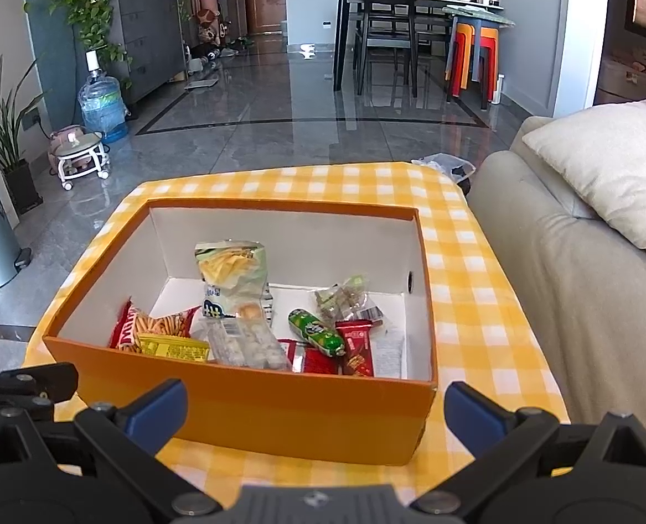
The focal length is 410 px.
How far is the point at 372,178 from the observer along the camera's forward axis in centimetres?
70.3

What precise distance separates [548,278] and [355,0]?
2.78m

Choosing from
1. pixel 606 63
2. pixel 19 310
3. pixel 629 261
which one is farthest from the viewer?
pixel 606 63

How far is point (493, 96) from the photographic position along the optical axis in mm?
2514

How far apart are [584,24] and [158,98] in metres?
2.97

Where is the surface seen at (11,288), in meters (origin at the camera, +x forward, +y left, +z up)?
(1.116, 1.057, -0.074)

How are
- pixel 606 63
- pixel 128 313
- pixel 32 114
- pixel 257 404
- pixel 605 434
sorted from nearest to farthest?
pixel 605 434
pixel 257 404
pixel 128 313
pixel 32 114
pixel 606 63

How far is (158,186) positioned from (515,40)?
8.539ft

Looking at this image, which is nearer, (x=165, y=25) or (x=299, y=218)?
(x=299, y=218)

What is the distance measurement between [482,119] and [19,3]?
9.148ft

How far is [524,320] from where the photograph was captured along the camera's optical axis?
433 millimetres

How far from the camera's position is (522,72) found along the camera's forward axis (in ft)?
7.45

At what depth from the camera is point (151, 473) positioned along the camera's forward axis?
0.197ft

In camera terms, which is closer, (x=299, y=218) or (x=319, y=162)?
(x=299, y=218)

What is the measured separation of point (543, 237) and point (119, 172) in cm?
183.3

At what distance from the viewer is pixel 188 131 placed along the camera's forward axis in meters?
2.19

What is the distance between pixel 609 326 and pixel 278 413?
463mm

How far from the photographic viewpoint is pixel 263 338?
1.176 feet

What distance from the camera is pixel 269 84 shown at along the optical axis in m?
3.00

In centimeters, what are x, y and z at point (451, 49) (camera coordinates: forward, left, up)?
(244.3, -86.2, 144.4)

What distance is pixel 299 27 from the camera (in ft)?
13.69

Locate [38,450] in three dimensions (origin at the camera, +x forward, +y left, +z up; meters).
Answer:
(0.060, 0.055, -0.035)

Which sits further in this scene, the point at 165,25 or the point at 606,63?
the point at 165,25
